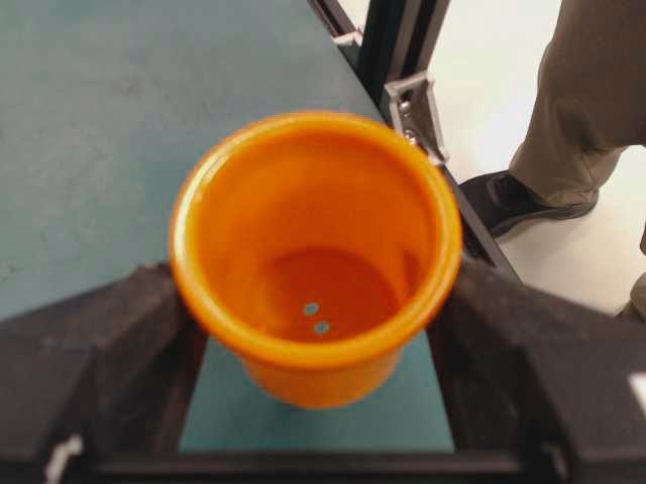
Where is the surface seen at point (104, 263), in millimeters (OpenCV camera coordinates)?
(-68, 9, 212)

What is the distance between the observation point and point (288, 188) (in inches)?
6.12

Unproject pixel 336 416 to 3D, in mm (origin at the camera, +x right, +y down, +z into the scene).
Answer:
(8, 56, 199)

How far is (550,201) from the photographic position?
0.995 meters

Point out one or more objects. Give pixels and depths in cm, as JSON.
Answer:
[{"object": "cup", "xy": [315, 257], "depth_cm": 16.9}]

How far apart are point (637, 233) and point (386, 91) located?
3.515ft

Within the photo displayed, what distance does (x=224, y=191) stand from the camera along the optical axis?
0.142 m

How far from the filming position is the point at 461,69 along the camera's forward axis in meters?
1.257

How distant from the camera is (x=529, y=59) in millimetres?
1276

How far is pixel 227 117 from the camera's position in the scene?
0.242 metres

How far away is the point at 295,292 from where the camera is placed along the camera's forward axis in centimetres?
17.1

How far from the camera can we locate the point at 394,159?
0.140m

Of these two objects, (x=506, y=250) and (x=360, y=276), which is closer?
(x=360, y=276)

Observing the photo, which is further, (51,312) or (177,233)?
(177,233)

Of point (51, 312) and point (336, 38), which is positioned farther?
point (336, 38)

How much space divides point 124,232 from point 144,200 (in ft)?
0.046

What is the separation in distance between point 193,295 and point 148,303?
0.014 meters

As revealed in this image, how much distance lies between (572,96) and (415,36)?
1.797 ft
